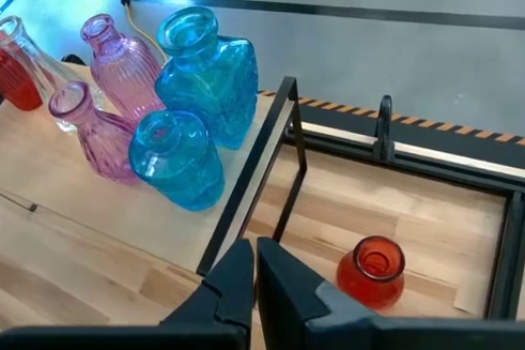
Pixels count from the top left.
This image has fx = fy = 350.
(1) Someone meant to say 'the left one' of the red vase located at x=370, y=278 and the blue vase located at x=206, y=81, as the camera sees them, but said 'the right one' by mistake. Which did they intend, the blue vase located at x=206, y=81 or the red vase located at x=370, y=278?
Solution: the blue vase
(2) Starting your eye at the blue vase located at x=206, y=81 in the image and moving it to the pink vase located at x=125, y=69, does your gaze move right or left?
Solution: left
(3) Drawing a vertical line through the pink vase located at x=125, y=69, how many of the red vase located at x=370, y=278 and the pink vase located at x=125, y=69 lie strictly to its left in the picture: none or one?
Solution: none
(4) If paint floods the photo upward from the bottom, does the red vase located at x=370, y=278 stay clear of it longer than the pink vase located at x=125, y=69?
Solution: no
